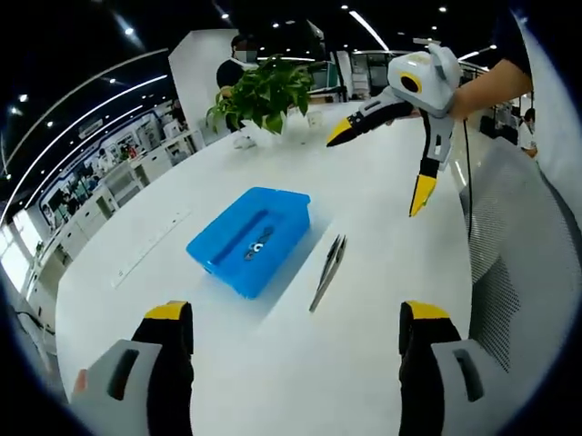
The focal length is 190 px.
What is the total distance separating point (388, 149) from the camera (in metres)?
0.490

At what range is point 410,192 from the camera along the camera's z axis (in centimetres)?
32.1

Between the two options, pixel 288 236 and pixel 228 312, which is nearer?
pixel 228 312

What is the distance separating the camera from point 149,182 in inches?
75.22

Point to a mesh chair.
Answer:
(509,263)

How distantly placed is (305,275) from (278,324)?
0.072 metres

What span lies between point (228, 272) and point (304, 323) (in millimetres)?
134

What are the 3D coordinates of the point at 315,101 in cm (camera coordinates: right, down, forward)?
(31.1, -173.8, 246.3)

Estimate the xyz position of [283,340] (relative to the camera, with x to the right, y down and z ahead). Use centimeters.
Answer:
(-1.2, 13.2, 17.6)

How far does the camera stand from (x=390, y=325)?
0.161 metres

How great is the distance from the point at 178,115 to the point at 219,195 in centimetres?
437.8

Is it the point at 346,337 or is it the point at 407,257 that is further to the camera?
the point at 407,257

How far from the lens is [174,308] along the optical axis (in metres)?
0.083

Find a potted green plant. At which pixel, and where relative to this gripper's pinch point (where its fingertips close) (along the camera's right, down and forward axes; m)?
(264,90), offset (-0.092, -0.436, 0.355)

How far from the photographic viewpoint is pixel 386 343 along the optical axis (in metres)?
0.147

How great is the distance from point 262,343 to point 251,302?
57 millimetres

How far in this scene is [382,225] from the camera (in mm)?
274

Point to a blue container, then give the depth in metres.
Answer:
(252,235), 0.313 metres

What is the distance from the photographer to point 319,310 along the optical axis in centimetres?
19.6

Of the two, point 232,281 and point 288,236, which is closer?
point 232,281
